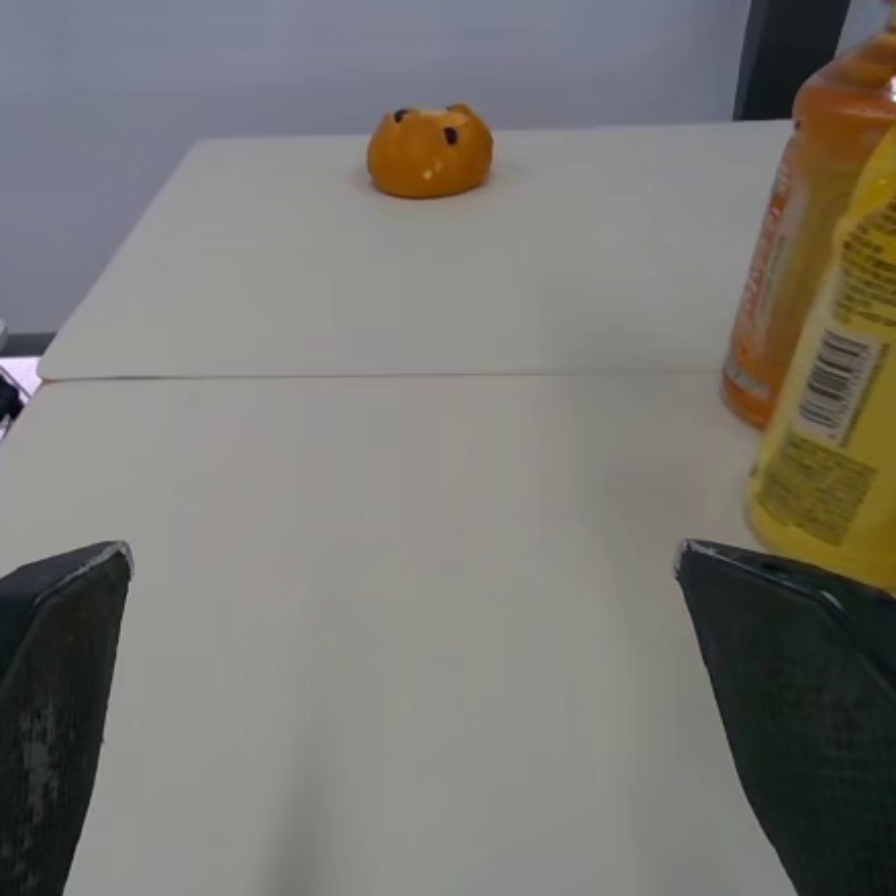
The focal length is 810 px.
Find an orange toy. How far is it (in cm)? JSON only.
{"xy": [427, 152], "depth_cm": 51.3}
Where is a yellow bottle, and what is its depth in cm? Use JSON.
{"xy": [872, 468], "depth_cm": 21.4}
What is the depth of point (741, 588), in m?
0.09
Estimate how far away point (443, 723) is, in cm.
20.8
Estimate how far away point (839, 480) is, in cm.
22.2
